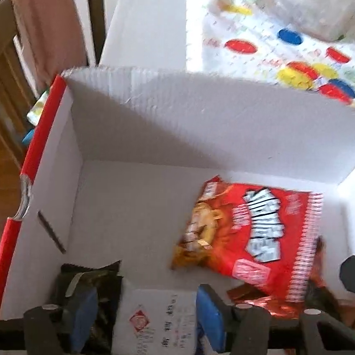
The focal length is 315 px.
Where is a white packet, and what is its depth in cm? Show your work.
Position in the image: (155, 327)
Opposite edges: (115, 322), (196, 331)
Span in the image = sqrt((196 - 115)^2 + (331 - 322)^2) = 81 px
Real span ≈ 5.9 cm
Depth = focal length * real span / span in the image = 315 * 5.9 / 81 = 22.9 cm
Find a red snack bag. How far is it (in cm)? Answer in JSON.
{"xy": [251, 231], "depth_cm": 22.4}
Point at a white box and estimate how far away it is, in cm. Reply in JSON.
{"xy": [193, 127], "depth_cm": 25.0}
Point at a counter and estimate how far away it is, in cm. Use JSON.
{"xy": [151, 22], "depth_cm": 42.0}
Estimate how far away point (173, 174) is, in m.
0.291
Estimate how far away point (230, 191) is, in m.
0.248
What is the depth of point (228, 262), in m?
0.215
